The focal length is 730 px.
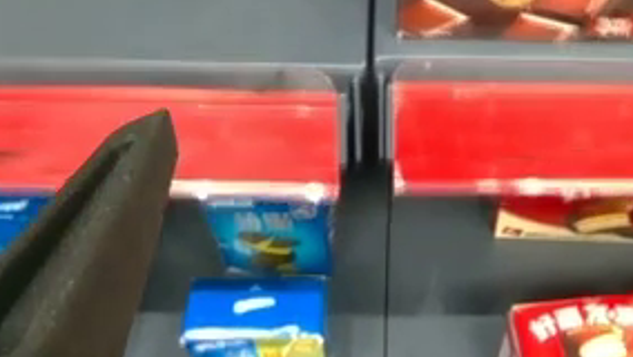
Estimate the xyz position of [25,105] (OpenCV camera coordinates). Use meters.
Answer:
(-0.101, -0.026, 0.271)

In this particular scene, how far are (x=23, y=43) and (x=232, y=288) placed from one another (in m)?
0.284

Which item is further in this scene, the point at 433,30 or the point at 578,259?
the point at 578,259

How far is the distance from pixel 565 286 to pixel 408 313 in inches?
5.64

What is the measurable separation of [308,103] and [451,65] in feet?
0.176

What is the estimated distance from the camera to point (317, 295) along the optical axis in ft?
1.710

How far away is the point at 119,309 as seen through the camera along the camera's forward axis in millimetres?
105

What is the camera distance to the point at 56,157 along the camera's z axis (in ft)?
0.926

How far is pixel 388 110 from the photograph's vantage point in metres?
0.267

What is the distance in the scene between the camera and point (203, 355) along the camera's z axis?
0.537 meters

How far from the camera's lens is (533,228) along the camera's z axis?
0.660 metres

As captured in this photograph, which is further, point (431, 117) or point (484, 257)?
point (484, 257)

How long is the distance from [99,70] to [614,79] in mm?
187

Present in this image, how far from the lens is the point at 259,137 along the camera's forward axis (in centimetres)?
27.2

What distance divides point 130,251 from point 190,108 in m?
0.164

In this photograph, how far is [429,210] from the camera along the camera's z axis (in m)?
0.692

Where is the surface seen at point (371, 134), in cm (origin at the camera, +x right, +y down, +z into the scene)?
(2.2, -1.7, 28.0)

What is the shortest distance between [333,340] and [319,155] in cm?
39.3

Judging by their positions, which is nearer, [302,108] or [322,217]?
[302,108]

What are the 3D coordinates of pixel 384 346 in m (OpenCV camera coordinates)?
(0.060, 0.145, 0.627)

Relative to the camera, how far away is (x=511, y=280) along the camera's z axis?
646 mm
